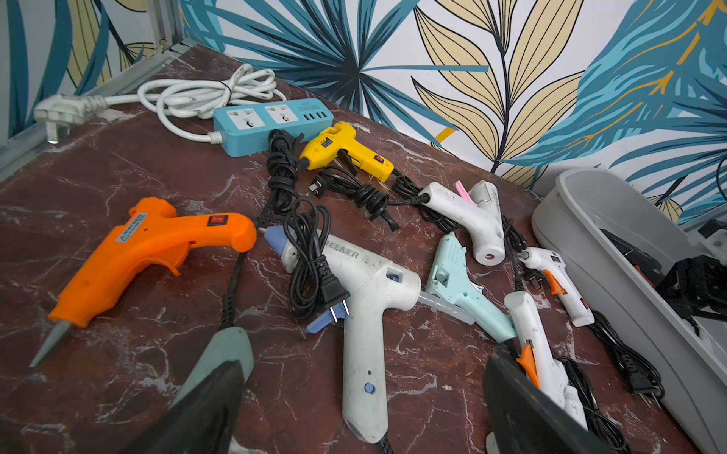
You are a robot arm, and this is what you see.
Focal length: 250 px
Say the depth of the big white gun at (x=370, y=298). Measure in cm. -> approximately 24.0cm
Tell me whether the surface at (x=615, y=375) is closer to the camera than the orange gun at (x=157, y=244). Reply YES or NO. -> NO
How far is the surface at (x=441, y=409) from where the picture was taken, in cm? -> approximately 23.9cm
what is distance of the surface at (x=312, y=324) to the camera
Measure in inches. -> approximately 8.6in
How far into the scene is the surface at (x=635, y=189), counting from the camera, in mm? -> approximately 540mm
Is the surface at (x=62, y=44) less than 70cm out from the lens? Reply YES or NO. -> YES
